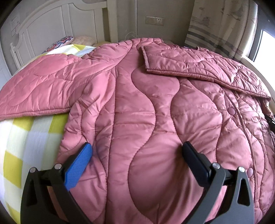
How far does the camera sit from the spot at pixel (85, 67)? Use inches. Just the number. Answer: 6.5
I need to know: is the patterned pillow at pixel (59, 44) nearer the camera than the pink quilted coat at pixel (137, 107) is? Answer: No
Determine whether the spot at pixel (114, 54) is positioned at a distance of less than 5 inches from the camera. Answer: No
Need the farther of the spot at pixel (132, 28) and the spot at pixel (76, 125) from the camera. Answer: spot at pixel (132, 28)
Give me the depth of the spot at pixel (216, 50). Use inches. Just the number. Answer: 19.5
